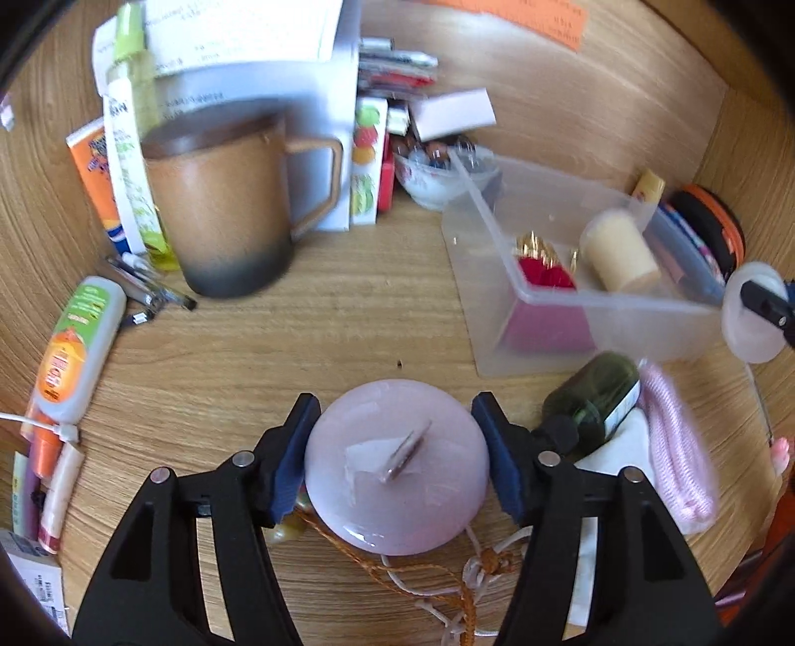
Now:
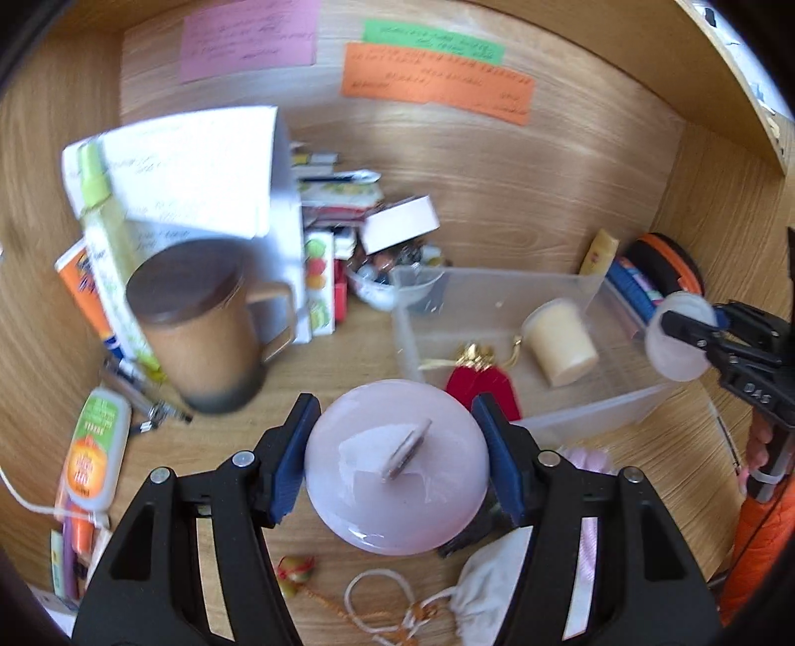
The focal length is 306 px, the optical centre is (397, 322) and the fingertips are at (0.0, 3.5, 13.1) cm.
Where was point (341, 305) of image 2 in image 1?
[387, 190]
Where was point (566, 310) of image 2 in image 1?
[627, 219]
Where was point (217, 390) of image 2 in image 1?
[234, 261]
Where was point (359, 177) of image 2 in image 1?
[417, 60]
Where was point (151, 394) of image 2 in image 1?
[153, 282]
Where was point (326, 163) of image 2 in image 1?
[381, 46]
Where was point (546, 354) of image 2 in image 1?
[607, 263]
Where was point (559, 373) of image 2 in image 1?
[622, 285]
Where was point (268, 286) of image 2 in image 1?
[314, 137]
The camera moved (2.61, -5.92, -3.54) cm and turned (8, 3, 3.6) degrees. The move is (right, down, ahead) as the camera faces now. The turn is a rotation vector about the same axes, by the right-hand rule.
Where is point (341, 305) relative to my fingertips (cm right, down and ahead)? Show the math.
Match in image 1: (387, 190)
Lens distortion: too large to triangulate
Estimated depth ~ 28.0 cm
Right of the camera = (x - centre x) * depth / focal length = (341 - 397) * 28.0 / 306 = -5.1 cm
Down from the camera = (y - centre y) * depth / focal length = (305 - 322) * 28.0 / 306 = -1.6 cm
Offset = (right, down, depth) - fingertips = (-5.1, -1.6, 28.0) - (0.0, 3.5, 13.1) = (-5.1, -5.1, 14.9) cm
Between the fingers? no
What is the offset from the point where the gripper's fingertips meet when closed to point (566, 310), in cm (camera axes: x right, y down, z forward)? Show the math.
Match in image 1: (627, 219)
Lens distortion: too large to triangulate
Estimated depth ~ 25.9 cm
Right of the camera ~ 16.0 cm
Down from the camera ~ -1.1 cm
Offset = (right, down, depth) - fingertips = (16.0, -1.1, 25.9) - (0.0, 3.5, 13.1) = (16.0, -4.6, 12.8) cm
Between the fingers? no
